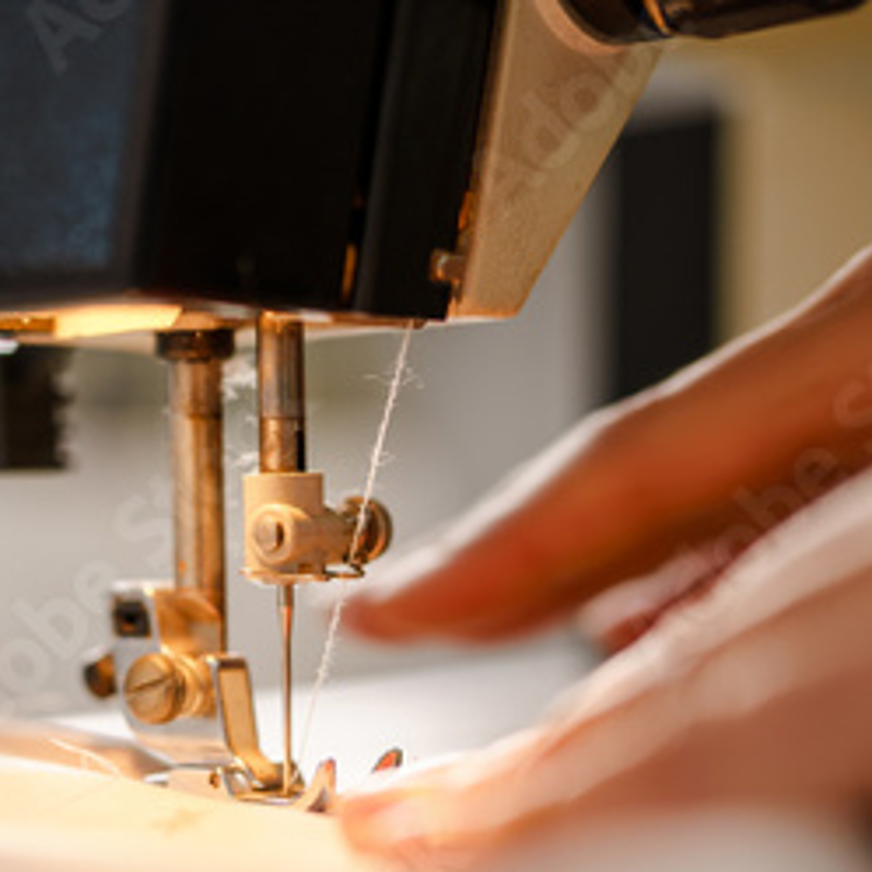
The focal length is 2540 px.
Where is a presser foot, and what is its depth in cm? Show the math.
Location: (274, 796)
Endpoints: (159, 779), (400, 765)
Size in pixels = √((400 − 159)² + (779 − 765)²) = 241 px
Physical size ≈ 3.0 cm
Depth = focal length × physical size ÷ size in pixels = 2540 × 3.0 ÷ 241 = 31.6 cm
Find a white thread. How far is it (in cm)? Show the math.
Location: (358, 534)
Endpoints: (299, 754), (411, 330)
Size in pixels = √((411 − 299)² + (754 − 330)²) = 439 px
Physical size ≈ 5.6 cm
Depth = focal length × physical size ÷ size in pixels = 2540 × 5.6 ÷ 439 = 32.4 cm
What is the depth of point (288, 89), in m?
0.278
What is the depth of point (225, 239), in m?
0.275
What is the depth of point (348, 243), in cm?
28.6
